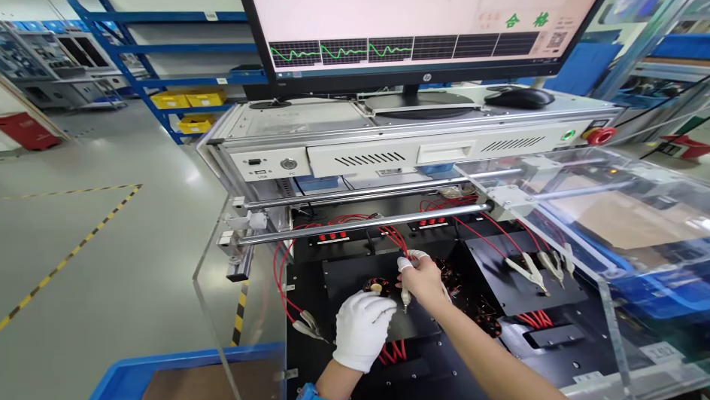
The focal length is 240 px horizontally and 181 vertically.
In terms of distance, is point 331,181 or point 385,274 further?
point 331,181

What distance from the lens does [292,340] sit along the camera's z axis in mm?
440

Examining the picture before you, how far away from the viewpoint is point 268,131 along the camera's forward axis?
1.168 ft

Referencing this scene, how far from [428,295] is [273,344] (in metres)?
0.34

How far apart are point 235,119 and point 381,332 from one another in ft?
1.68

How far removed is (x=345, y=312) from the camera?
13.42 inches

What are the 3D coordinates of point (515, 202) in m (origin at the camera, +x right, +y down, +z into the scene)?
(0.217, 0.005, 0.316)

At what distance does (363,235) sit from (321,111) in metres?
0.41

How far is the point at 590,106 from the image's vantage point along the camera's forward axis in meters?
0.41

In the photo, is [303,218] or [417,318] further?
[303,218]

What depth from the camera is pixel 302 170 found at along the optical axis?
37.5 cm

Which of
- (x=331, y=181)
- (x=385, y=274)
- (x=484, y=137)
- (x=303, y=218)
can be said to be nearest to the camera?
(x=484, y=137)

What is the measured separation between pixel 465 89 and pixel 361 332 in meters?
0.67

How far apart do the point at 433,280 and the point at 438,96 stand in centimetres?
44.9

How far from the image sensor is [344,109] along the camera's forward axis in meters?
0.46

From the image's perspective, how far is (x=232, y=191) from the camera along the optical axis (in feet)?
1.26

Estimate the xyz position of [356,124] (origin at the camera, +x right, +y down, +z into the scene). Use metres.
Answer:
(0.003, -0.152, 0.375)

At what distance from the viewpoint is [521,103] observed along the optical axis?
1.401ft

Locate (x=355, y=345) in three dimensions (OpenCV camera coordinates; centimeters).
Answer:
(0.0, 26.0, 30.0)

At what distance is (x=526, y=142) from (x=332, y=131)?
0.33 m

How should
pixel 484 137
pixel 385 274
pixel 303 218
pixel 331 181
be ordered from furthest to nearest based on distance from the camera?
pixel 331 181, pixel 303 218, pixel 385 274, pixel 484 137

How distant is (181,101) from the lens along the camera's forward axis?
300.2cm
